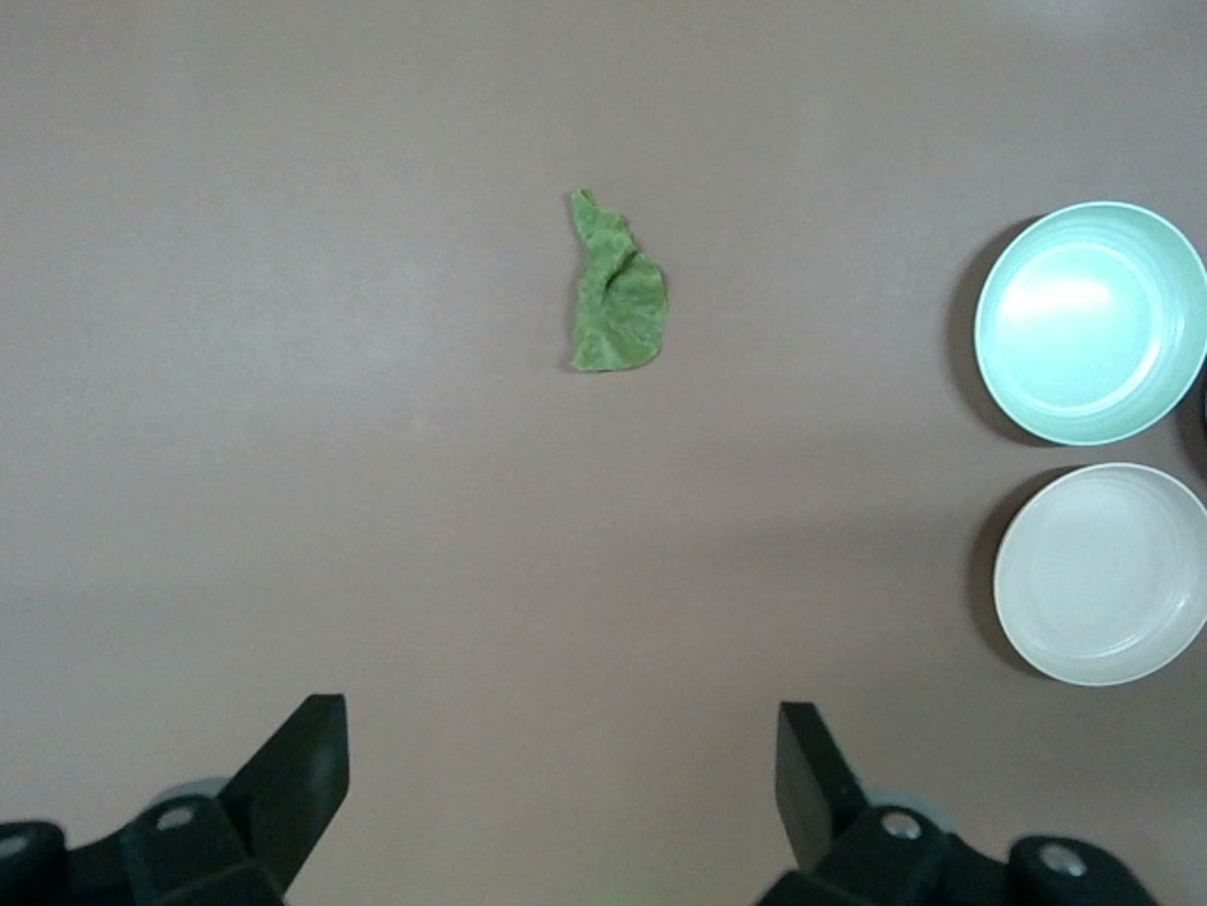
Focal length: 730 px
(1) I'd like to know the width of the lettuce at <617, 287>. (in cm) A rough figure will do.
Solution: Something like 7 centimeters.
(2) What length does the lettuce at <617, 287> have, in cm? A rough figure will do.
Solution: around 13 centimeters
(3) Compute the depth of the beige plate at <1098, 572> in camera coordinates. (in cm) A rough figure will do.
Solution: That's 65 centimeters.
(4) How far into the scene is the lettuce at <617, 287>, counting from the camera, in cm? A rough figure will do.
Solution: Close to 60 centimeters.
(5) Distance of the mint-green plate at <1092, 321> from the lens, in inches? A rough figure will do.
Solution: About 24 inches.
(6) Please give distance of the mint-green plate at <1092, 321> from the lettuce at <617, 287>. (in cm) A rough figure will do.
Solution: That's roughly 40 centimeters.
